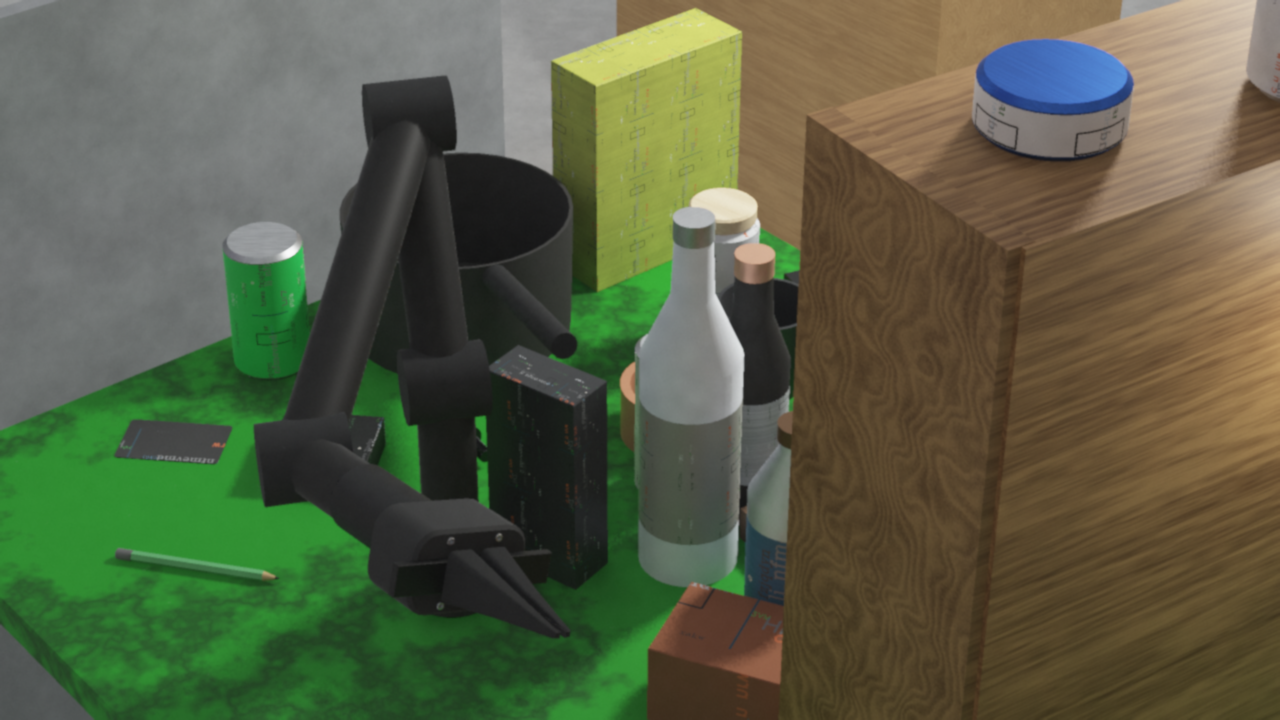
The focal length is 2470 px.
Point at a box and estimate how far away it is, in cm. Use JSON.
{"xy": [643, 138], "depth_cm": 217.2}
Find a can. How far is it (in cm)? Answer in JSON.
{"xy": [1052, 100], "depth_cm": 130.8}
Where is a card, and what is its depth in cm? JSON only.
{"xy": [173, 441], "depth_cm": 202.3}
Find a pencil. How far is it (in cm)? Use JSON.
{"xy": [193, 565], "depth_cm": 187.7}
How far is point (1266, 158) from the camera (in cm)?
132.8
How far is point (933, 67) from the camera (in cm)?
347.8
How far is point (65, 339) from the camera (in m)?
2.361
